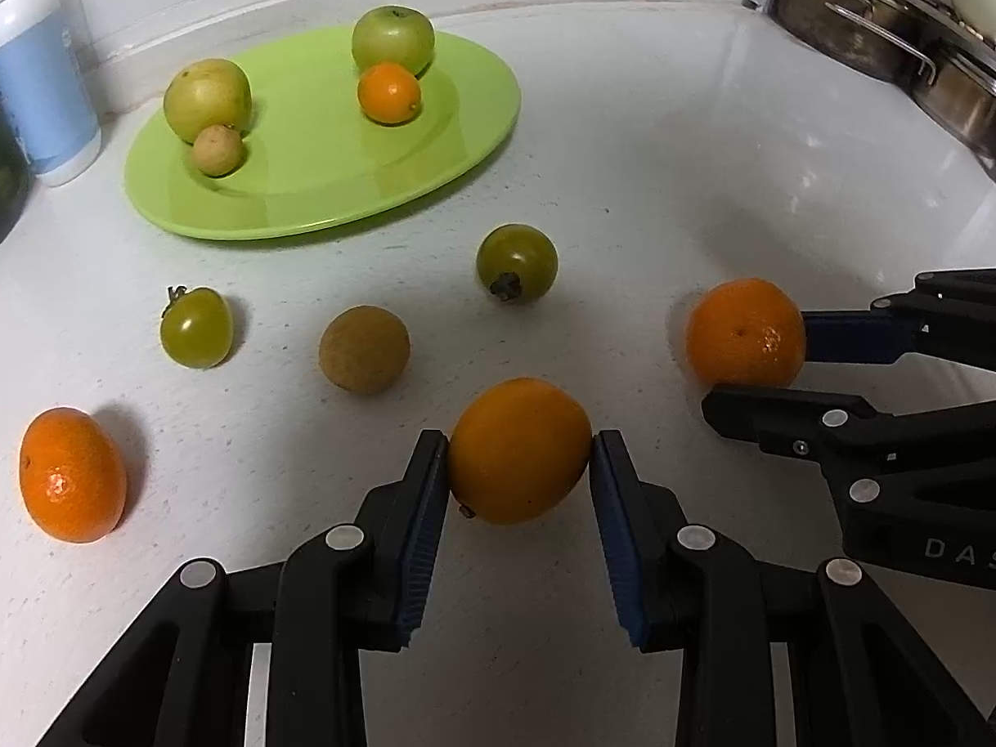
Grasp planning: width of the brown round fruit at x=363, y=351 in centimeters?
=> 2.7
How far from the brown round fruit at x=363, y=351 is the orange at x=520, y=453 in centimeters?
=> 6.2
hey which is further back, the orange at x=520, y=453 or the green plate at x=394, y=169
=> green plate
